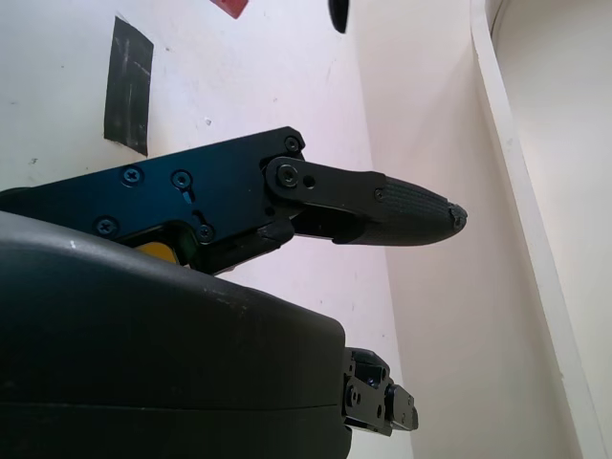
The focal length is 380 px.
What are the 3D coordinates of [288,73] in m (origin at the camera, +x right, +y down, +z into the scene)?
(-0.032, -0.194, 0.463)

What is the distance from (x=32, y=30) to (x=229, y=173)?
17.3 cm

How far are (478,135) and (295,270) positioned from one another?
1.697 ft

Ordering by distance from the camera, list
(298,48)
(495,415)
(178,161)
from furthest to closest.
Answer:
(495,415) > (298,48) > (178,161)

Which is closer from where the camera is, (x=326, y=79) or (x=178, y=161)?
(x=178, y=161)

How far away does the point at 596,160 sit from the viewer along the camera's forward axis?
2.135ft

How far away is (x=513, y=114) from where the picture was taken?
0.725 m

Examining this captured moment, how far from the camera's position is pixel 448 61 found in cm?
75.8

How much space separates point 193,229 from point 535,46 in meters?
0.872

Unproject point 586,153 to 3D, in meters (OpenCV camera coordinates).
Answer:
(0.483, -0.136, 0.659)

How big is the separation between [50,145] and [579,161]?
2.538 feet

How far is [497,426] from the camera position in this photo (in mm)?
615

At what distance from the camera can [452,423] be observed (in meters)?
0.640

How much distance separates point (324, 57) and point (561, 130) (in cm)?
45.4

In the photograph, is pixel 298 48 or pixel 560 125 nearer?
pixel 298 48

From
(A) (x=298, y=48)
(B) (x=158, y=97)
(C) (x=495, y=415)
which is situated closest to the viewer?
(B) (x=158, y=97)

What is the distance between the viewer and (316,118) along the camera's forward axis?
0.528m

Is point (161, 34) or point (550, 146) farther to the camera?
point (550, 146)

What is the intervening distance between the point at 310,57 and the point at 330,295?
13.37 inches

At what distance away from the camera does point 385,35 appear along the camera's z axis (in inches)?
31.92

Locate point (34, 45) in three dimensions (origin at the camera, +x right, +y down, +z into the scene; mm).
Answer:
(-137, -91, 182)

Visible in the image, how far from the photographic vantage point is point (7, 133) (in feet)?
0.535
